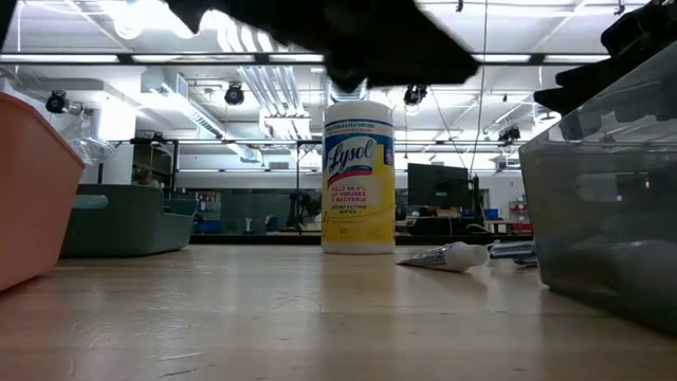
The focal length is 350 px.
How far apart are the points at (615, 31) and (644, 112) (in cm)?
9.9
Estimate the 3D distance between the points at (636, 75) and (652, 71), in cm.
1.7
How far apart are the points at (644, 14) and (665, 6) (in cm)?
2.0
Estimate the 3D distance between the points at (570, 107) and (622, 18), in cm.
10.0
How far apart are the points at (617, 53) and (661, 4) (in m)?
0.059
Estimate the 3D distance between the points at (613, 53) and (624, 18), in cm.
3.8
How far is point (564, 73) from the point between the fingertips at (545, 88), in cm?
2.6
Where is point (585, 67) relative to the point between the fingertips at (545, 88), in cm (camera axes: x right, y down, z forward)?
2.2, -1.2, -2.9
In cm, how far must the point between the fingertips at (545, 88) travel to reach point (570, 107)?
4.9
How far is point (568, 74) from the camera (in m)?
0.343
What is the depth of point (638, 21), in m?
0.354
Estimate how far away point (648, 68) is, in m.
0.315
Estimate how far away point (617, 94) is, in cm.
33.2
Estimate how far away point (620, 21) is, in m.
0.373
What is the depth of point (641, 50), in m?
0.322
